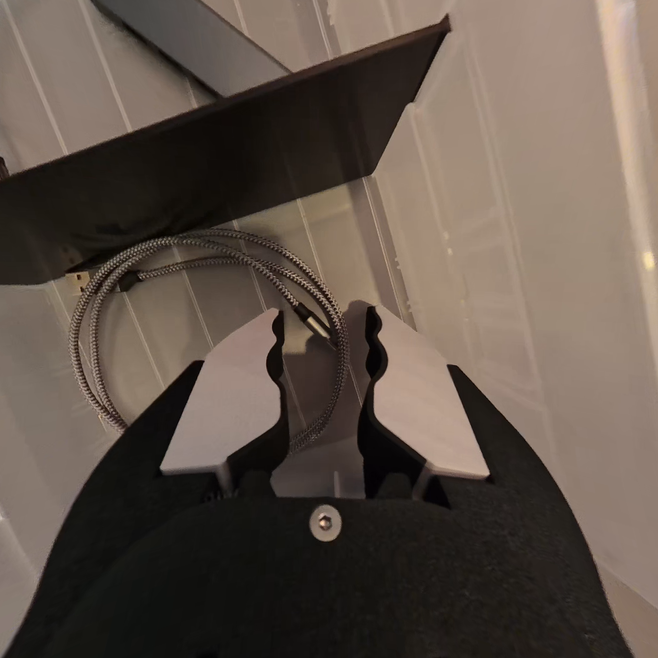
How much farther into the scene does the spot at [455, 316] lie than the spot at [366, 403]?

1.2 inches.

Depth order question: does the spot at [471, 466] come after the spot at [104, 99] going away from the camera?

Nope.

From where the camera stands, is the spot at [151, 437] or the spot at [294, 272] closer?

The spot at [151, 437].

